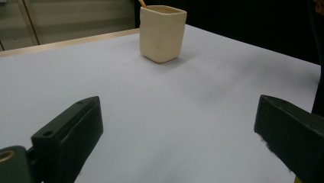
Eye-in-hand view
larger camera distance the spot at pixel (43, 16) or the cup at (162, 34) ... spot at pixel (43, 16)
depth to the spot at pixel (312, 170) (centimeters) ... 6
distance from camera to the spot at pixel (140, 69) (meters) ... 0.36
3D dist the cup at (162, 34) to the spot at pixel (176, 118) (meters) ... 0.19
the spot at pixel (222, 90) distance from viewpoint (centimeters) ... 33
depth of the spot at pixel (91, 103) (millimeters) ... 79
